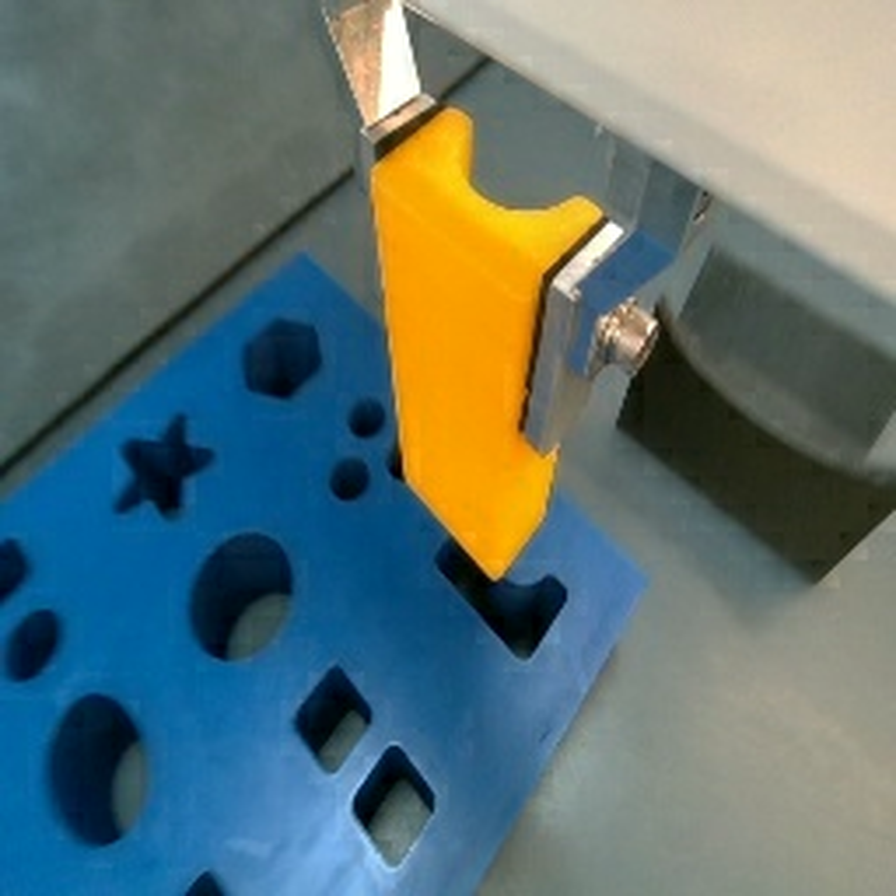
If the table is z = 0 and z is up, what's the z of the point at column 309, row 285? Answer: ~4.8cm
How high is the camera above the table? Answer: ~25.4cm
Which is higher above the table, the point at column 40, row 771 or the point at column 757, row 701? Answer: the point at column 40, row 771
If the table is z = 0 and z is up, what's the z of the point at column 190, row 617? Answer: ~4.5cm
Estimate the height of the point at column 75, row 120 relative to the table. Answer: ~7.8cm
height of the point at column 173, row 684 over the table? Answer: ~4.7cm
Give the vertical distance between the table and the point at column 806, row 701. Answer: ~0.0cm
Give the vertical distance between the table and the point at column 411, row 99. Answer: ~18.3cm
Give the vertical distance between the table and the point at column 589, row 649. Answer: ~4.8cm
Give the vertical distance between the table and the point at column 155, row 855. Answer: ~4.7cm
